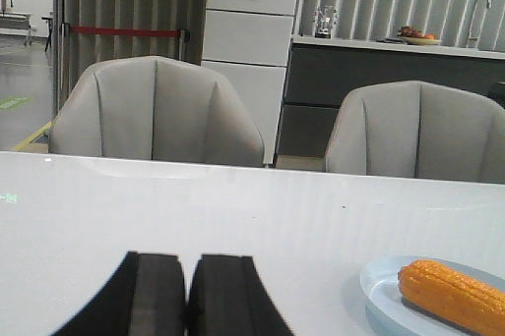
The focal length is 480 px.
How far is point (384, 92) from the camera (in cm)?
108.9
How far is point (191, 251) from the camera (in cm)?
57.7
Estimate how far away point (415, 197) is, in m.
0.813
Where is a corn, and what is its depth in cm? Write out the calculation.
Location: (456, 297)
Edge pixels: (446, 319), (466, 275)
Apparent size = √((466 - 446)² + (319 - 275)²) = 48 px
Actual size ≈ 4.9 cm
Depth = focal length · actual size / apparent size = 480 · 4.9 / 48 = 49.0 cm
